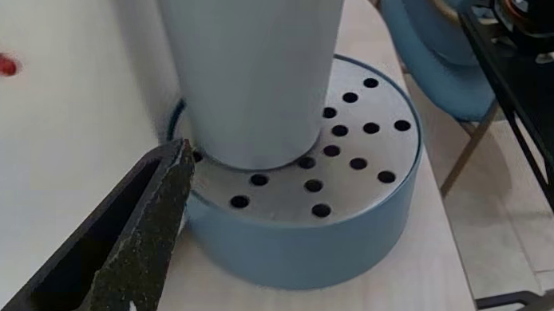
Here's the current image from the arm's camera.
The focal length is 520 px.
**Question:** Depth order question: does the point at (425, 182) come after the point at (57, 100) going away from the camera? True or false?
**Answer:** True

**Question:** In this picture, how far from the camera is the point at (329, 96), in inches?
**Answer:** Roughly 11.1 inches.

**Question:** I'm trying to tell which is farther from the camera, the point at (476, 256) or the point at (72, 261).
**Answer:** It would be the point at (476, 256).

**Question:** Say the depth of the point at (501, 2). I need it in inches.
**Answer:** Close to 18.8 inches.

